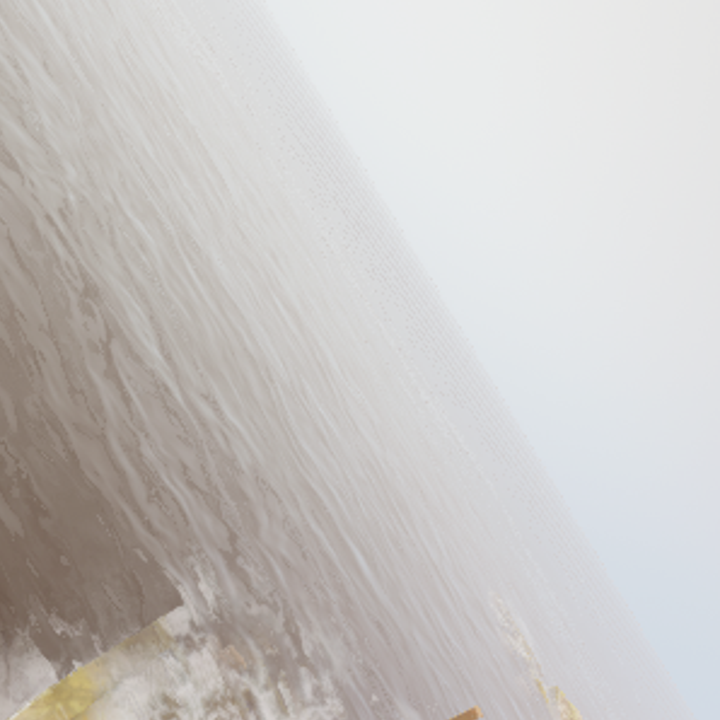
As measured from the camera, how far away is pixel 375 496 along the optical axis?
43.1 m

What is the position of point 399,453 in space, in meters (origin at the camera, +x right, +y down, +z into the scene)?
(3.19, 7.13, 58.35)

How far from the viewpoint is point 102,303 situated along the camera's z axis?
24.7 metres

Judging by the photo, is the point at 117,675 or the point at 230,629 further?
the point at 230,629

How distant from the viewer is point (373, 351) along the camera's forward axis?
77471mm

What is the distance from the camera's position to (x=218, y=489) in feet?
80.3

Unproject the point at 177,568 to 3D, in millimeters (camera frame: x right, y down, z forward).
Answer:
(-4446, 5210, 19507)

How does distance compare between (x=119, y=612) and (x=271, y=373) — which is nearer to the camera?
(x=119, y=612)

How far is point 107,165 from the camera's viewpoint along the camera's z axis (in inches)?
1302

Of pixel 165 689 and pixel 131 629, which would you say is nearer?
pixel 165 689

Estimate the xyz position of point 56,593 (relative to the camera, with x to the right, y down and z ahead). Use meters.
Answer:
(-5.66, 4.43, 15.06)

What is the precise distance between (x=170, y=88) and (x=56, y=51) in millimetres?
21507

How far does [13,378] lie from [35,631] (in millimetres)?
6214

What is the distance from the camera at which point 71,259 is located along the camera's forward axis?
2442 cm

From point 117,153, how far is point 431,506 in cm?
3417

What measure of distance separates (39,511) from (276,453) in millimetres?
15948

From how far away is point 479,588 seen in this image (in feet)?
187

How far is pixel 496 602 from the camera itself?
57.7m

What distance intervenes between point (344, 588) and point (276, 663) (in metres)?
9.17

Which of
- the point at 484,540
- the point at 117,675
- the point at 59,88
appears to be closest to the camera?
the point at 117,675

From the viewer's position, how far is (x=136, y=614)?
1689cm

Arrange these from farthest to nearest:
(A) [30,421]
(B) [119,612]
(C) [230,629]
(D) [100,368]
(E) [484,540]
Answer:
(E) [484,540]
(D) [100,368]
(C) [230,629]
(A) [30,421]
(B) [119,612]

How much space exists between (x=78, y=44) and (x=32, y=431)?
29.0 m
